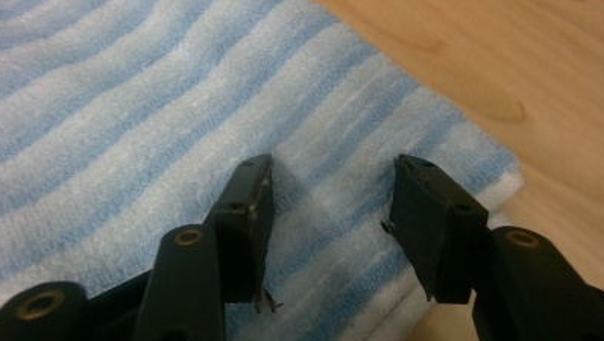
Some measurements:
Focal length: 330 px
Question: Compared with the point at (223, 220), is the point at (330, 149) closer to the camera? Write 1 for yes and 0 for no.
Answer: 0

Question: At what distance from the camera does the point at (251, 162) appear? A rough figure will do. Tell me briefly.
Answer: 10cm, roughly.

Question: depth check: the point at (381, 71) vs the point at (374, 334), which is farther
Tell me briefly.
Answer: the point at (381, 71)

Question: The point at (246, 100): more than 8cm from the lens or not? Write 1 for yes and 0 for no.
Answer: 1

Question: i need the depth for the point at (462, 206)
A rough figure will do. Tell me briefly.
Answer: Its depth is about 7cm.

